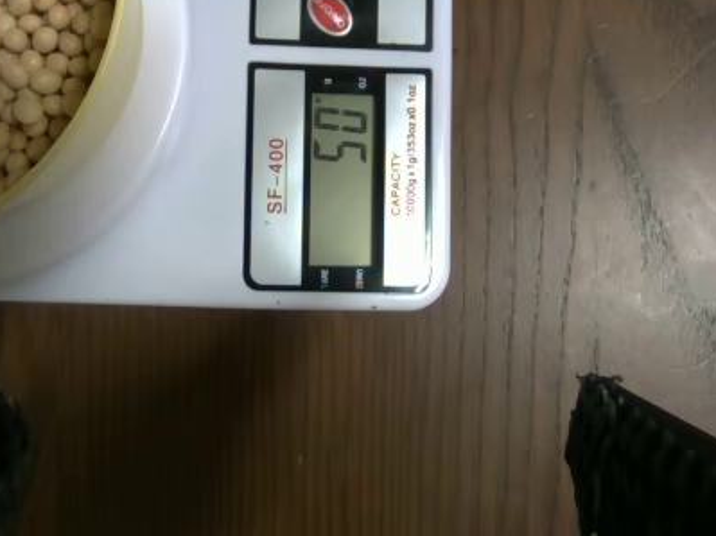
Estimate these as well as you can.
The actual distance between the display at x=341, y=112 and the scale at x=257, y=198 is close to 3.6cm.
The real-world width of the display is close to 1.8cm.
End to end, the display spans about 5.1cm.
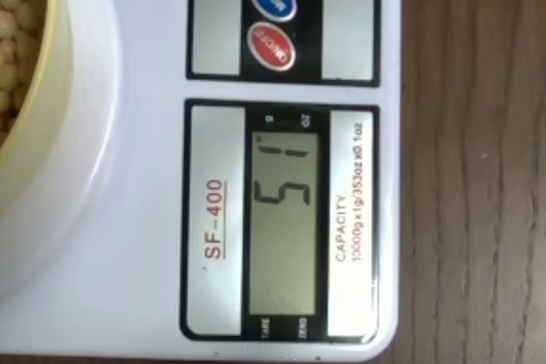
The actual distance between the display at x=283, y=150 and the scale at x=194, y=239 is close to 3.6cm.
